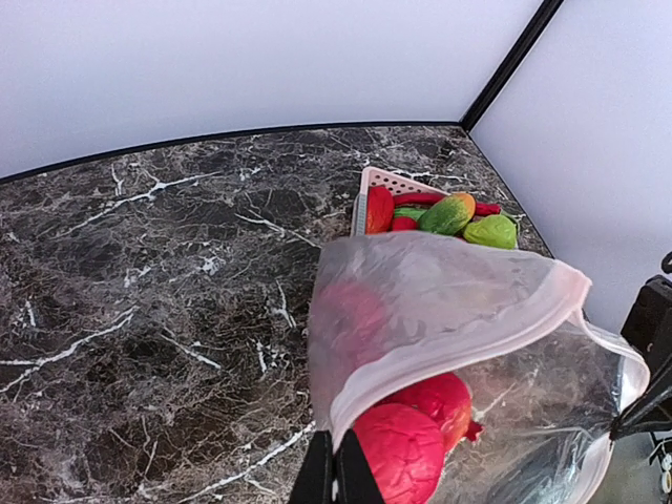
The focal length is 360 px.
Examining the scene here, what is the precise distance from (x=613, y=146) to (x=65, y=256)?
1.03 meters

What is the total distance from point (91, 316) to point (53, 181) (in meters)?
0.25

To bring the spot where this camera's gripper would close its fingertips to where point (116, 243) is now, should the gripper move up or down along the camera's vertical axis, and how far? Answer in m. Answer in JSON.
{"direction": "up", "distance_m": 0.068}

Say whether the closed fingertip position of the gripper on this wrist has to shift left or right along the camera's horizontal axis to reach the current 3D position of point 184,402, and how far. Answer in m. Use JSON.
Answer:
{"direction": "left", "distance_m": 0.169}

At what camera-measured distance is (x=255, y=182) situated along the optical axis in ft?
1.87

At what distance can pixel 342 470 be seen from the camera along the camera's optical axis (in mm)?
70

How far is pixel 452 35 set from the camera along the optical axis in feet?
2.06

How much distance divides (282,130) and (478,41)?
1.607 ft

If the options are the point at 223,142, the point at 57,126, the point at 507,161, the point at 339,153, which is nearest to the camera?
the point at 57,126

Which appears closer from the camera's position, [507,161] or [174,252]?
[174,252]

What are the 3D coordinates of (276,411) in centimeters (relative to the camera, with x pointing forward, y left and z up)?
(40.3, 6.0, -18.9)

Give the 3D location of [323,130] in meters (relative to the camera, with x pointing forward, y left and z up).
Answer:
(0.690, 0.006, 0.244)

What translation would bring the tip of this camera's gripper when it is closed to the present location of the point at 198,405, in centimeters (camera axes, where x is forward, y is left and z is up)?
(28.7, 15.2, -12.4)

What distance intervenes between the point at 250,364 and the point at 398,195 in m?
0.35

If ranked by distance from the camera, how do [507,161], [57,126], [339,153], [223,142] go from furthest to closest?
[507,161] > [339,153] > [223,142] > [57,126]

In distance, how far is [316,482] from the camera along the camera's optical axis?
0.215 feet

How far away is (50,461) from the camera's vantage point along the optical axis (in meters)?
0.28

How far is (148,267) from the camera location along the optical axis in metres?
0.45

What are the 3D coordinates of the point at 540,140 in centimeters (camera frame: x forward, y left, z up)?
(75.0, -52.5, 27.8)

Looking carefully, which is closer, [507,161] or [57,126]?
[57,126]

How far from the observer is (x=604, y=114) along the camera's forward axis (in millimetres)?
584

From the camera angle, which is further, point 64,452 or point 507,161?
point 507,161

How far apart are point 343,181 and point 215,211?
0.23 m

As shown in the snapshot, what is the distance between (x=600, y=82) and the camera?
22.41 inches

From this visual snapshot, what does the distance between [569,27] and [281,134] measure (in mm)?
713

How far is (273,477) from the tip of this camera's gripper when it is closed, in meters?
0.34

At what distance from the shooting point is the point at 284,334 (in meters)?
0.46
